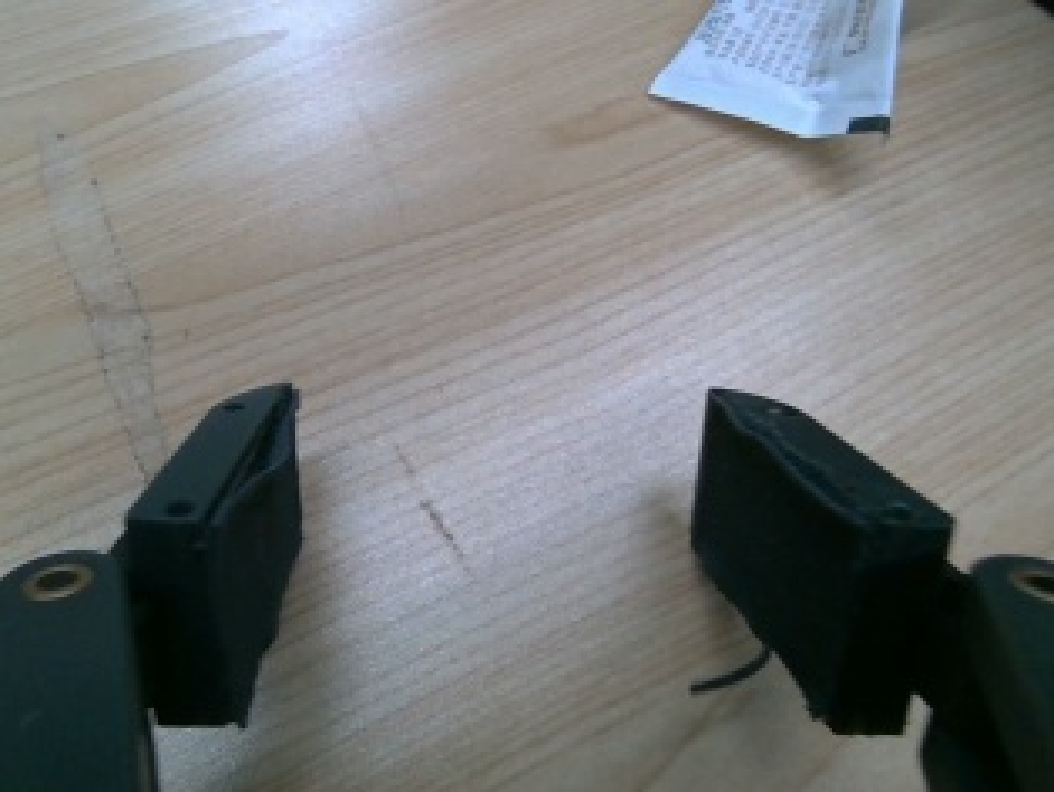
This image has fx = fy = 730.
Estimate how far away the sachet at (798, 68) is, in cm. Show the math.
True size ≈ 4.2 cm
Edges: (662, 68), (894, 68)
Size in pixels = 894 - 662 = 232 px
Depth = focal length · true size / size in pixels = 730 · 4.2 / 232 = 13.2 cm
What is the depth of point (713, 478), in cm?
8.9
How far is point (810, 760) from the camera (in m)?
0.097
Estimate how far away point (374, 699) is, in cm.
10.0
